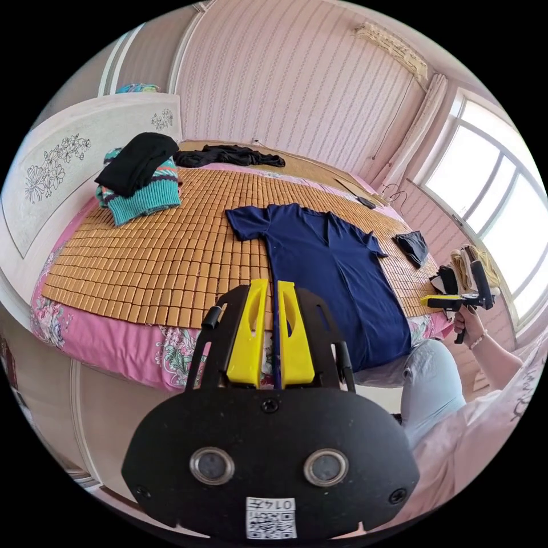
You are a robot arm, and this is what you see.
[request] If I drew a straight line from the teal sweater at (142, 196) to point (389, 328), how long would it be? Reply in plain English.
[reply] A string stretched from the teal sweater at (142, 196) to point (389, 328) would measure 84 cm.
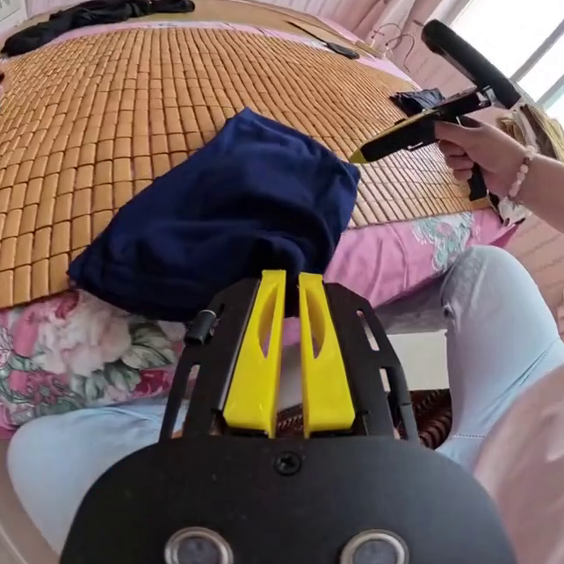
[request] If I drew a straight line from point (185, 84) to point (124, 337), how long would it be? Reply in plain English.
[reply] A string stretched from point (185, 84) to point (124, 337) would measure 43 cm.
